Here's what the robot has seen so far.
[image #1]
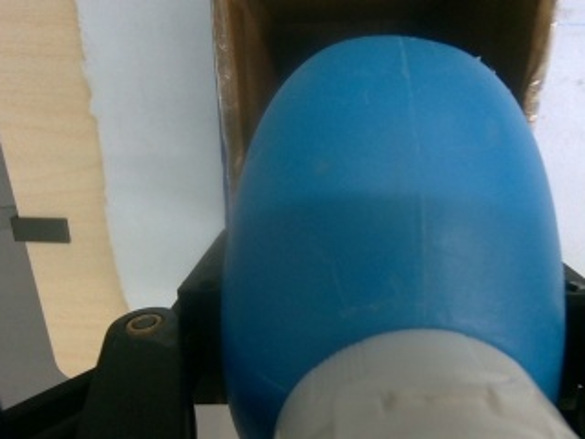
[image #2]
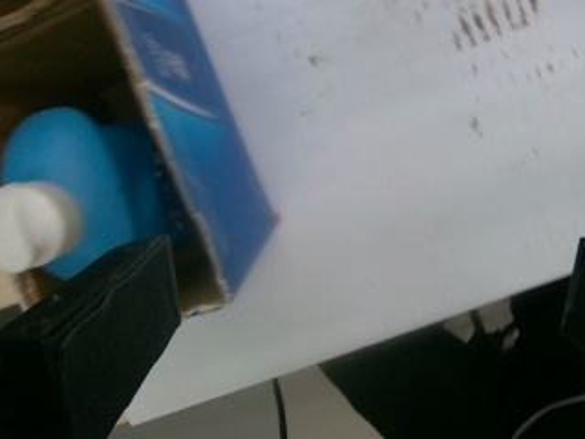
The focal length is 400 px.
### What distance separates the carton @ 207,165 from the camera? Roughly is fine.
Approximately 23 centimetres.

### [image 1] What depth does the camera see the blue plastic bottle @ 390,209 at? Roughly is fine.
The blue plastic bottle @ 390,209 sits about 6 centimetres away.

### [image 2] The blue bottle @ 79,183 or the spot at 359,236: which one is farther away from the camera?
The spot at 359,236 is more distant.

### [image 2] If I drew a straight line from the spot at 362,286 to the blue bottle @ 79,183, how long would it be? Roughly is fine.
Just about 26 centimetres.

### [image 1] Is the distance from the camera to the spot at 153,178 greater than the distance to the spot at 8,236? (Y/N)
N

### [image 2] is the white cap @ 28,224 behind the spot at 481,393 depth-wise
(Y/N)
N

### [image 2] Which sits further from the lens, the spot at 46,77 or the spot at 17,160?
The spot at 46,77 lies farther out.

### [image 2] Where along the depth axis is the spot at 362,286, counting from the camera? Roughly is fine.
The camera is 36 centimetres from the spot at 362,286.

